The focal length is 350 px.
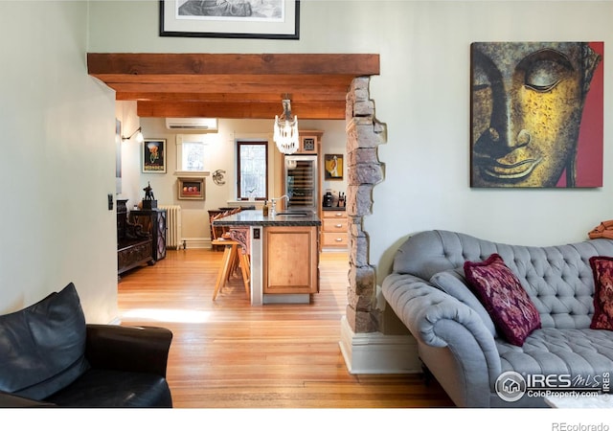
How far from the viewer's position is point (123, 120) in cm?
597

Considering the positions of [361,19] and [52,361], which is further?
[361,19]

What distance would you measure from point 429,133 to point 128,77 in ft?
7.06

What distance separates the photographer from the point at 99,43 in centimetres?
242

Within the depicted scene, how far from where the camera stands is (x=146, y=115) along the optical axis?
5.89m

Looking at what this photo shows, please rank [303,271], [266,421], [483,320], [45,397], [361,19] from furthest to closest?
[303,271], [361,19], [483,320], [45,397], [266,421]

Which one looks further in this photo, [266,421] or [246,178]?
[246,178]

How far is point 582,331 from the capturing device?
1.95 metres

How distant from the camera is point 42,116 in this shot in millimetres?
2016

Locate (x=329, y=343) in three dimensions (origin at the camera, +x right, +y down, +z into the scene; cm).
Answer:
(18, 104, 287)

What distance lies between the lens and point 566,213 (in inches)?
97.7

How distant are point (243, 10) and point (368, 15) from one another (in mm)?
852

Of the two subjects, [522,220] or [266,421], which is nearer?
[266,421]

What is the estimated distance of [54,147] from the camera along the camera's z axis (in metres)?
2.14

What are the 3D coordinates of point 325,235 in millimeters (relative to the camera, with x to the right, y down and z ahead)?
(385, 405, 7258)

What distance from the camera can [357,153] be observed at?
7.94 ft

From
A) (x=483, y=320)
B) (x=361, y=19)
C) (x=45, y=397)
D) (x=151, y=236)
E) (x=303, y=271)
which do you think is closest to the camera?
(x=45, y=397)

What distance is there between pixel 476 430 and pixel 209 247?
7714 millimetres

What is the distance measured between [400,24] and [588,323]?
2.21m

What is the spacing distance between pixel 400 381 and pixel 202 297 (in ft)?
8.45

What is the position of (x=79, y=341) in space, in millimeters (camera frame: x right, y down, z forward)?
(-1013, 563, 1574)

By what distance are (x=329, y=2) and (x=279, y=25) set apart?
382 mm

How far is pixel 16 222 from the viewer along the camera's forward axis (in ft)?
5.92
